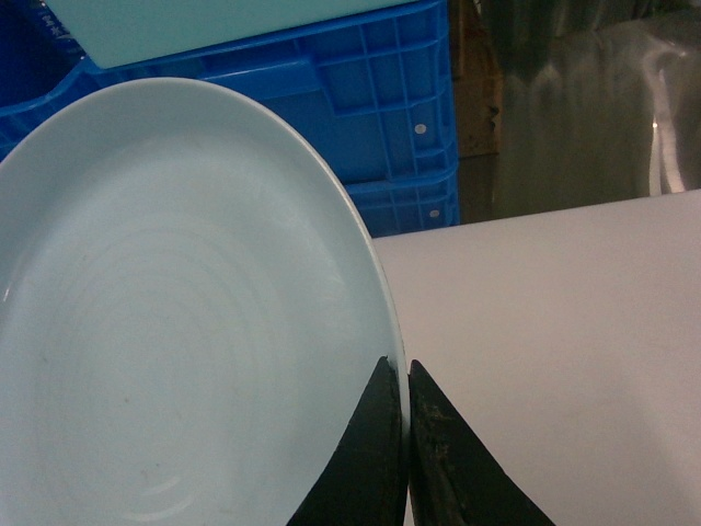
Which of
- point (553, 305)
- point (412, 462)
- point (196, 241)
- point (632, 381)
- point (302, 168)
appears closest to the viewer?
point (412, 462)

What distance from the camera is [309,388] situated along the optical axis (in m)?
0.114

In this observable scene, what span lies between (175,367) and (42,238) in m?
0.075

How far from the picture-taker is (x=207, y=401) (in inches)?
4.93

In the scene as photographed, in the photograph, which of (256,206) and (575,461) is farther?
(575,461)

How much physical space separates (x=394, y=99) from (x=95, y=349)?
1.042 ft

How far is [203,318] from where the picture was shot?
0.129 meters

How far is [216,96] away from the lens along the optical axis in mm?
116

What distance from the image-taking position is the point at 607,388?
1.080 ft

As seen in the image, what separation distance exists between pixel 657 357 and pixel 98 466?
0.368 m

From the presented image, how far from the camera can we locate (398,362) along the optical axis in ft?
0.300

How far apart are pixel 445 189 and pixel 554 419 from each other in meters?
0.241

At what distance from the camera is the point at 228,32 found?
1.103ft

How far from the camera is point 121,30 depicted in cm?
34.1

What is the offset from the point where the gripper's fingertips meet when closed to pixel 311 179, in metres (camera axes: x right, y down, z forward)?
(-0.021, -0.047, 0.008)

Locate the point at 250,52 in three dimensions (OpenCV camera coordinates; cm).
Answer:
(-8.7, -17.9, 35.0)

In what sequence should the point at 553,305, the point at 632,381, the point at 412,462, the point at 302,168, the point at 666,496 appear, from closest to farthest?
the point at 412,462, the point at 302,168, the point at 666,496, the point at 632,381, the point at 553,305

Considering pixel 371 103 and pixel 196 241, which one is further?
pixel 371 103

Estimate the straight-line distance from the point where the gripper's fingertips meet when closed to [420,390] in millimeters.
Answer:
17

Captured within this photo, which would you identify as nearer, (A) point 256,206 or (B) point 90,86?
(A) point 256,206

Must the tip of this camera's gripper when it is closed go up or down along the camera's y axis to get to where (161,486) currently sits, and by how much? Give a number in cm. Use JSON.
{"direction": "down", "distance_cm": 3.9}

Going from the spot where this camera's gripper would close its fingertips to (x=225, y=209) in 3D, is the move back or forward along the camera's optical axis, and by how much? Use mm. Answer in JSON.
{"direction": "forward", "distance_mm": 29}

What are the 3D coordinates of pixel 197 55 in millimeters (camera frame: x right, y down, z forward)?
(-130, -177, 352)

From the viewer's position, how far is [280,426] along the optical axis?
0.381 ft

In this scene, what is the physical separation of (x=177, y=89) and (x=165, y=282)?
0.057m

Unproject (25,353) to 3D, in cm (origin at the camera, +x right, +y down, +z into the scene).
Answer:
(-11.6, 2.7, 15.2)

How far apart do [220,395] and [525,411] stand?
27.3 centimetres
